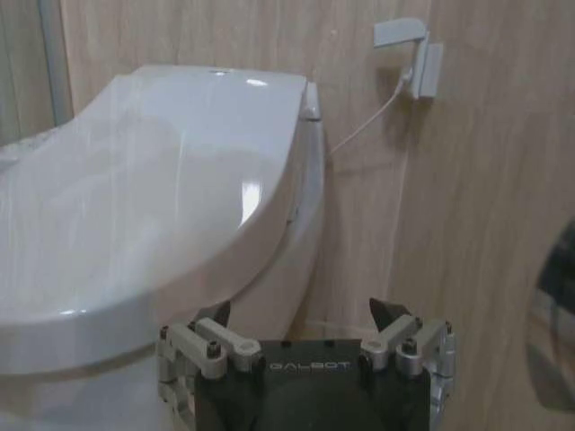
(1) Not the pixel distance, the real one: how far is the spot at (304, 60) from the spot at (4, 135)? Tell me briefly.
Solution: Roughly 83 centimeters in a straight line.
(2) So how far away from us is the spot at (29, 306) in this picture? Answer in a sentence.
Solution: It's roughly 21 centimeters from the lens.
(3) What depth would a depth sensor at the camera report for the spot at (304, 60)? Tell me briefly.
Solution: About 76 centimeters.
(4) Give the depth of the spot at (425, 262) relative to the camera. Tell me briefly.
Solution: Somewhere near 59 centimeters.
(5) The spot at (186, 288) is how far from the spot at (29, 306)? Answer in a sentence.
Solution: My estimate is 11 centimeters.
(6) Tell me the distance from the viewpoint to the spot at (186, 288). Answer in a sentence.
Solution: Its depth is about 25 centimeters.
